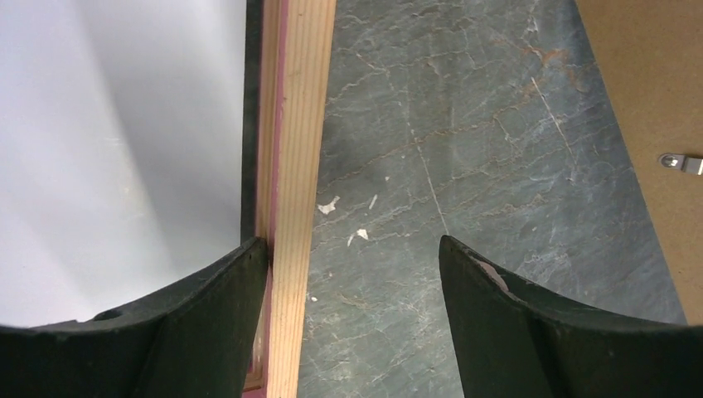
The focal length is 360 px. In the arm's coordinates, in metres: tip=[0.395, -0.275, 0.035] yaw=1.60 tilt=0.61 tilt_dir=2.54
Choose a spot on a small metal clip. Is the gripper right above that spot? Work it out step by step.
Small metal clip: pixel (675, 161)
Going straight down, the gripper lands at: (334, 222)
Offset right in the picture ≈ 0.142 m
Offset up in the picture ≈ 0.028 m
Picture right, in the arm's axes = (cos(yaw), sin(yaw)) = (cos(1.60), sin(1.60)) = (-0.029, 1.000)
Picture up, in the arm's axes = (-sin(yaw), cos(yaw)) = (-1.000, -0.029)
Move = offset right · picture right + offset up · picture up = 0.142 · (-0.029, 1.000) + 0.028 · (-1.000, -0.029) = (-0.032, 0.141) m
Target = tip + move = (0.395, -0.275) + (-0.032, 0.141) = (0.363, -0.134) m
Length of the move = √((-0.032)² + 0.141²) = 0.145 m
Lined up (within 0.02 m)? 0.145 ≥ 0.02, so no
